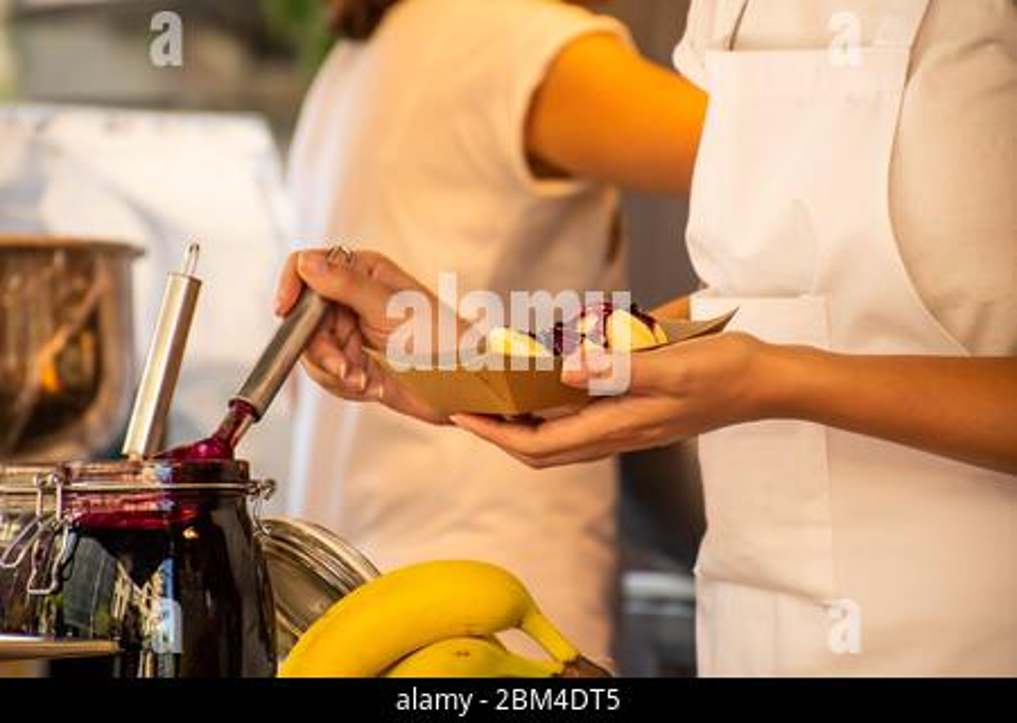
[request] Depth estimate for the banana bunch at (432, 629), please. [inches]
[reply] 53.9 inches
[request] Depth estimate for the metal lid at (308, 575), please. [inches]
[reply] 60.1 inches
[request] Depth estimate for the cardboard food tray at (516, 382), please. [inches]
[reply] 56.4 inches
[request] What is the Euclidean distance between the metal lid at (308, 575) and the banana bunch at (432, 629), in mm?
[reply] 172 millimetres
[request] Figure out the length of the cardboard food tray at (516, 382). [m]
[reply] 0.173 metres
